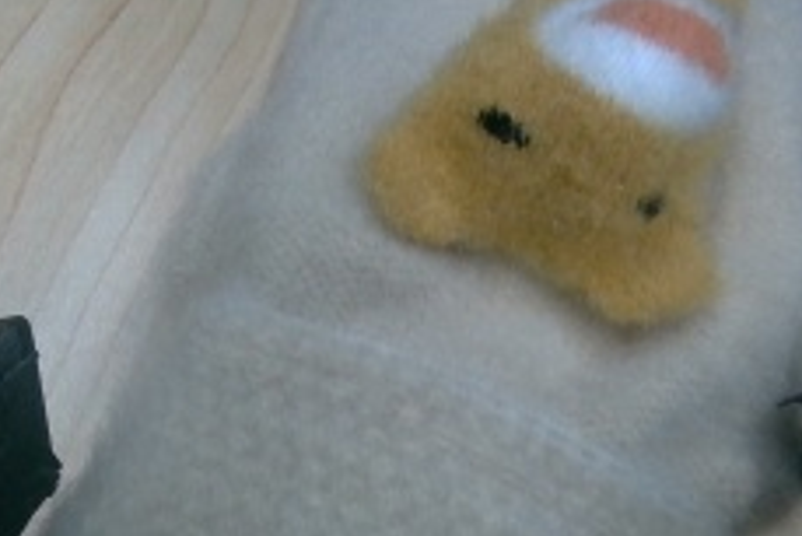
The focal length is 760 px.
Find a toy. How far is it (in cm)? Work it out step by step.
Location: (544, 162)
Endpoints: (410, 103), (727, 134)
Span in the image = sqrt((727 - 410)^2 + (134 - 103)^2) = 319 px
Real span: about 3.4 cm
Depth = focal length * real span / span in the image = 760 * 3.4 / 319 = 8.1 cm
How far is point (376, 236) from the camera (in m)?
0.083
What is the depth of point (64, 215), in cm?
13.1
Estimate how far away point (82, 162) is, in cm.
13.5
